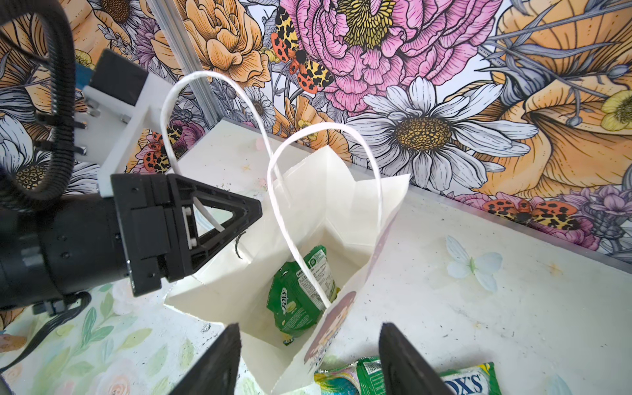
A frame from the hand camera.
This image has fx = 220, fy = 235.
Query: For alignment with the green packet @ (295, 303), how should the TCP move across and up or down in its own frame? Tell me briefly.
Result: Shift 1.0 inches to the left and 7.0 inches down.
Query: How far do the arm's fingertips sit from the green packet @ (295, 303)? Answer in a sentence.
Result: The gap from the gripper tips to the green packet @ (295, 303) is around 9.7 inches.
